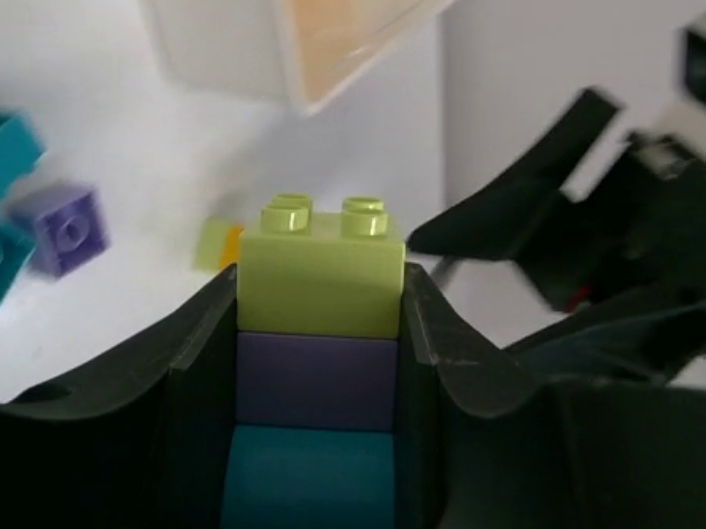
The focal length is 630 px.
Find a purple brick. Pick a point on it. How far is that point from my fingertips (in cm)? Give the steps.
Where the fingertips would meet: at (308, 279), depth ≈ 14.9 cm
Purple brick: at (296, 382), depth ≈ 11.9 cm
Ahead = object depth - fingertip depth = 11.9 - 14.9 = -3.0 cm
Right of the fingertips ≈ -0.1 cm
Down from the fingertips ≈ 1.6 cm
Distance = √(ahead² + right² + down²) = √((-3.0)² + (-0.1)² + 1.6²) = 3.4 cm
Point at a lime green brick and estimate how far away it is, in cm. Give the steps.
Position in the image: (318, 274)
Edges: (239, 261), (402, 270)
Size in the image = √((402 - 239)² + (270 - 261)²) = 163 px
Actual size ≈ 3.1 cm
Distance from the camera = focal length · actual size / size in the image = 630 · 3.1 / 163 = 12.0 cm
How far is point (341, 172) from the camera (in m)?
0.536
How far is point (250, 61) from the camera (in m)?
0.298
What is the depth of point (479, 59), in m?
0.762
